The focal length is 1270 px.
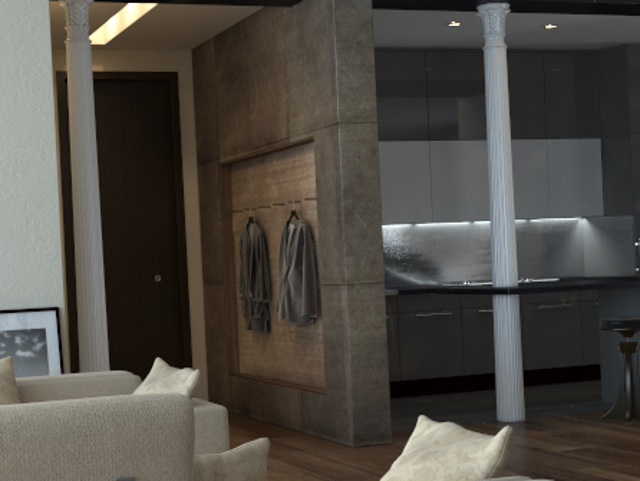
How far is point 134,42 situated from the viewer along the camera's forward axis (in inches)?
402

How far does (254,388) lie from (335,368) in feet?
5.11

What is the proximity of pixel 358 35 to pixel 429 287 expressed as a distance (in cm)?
330

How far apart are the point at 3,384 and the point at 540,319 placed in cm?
658

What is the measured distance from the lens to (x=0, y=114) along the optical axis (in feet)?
23.5

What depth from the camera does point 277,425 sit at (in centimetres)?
921

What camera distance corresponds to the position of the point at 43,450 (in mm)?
2259

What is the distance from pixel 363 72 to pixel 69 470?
6012 mm

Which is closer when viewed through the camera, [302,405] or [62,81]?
[302,405]

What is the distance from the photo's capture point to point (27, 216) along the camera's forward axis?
721cm

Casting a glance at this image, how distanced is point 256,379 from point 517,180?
3.43 metres

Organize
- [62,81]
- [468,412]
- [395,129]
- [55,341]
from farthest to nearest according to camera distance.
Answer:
[395,129] > [62,81] > [468,412] > [55,341]

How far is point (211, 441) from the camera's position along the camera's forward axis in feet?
17.4

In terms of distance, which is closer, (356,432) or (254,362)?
(356,432)

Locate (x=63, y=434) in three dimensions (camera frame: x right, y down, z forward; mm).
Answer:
(-463, 351, 2271)

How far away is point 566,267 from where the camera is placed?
1222 centimetres

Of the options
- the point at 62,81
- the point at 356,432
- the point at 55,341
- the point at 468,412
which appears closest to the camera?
the point at 55,341

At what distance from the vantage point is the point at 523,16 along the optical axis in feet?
33.0

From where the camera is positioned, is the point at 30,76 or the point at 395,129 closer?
the point at 30,76

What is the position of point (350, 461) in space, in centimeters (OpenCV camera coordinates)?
(18, 129, 741)

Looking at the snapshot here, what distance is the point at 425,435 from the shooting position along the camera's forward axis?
333cm

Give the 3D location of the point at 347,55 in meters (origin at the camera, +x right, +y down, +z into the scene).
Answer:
(0.17, -1.15, 8.02)

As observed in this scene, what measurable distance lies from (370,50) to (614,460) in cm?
292
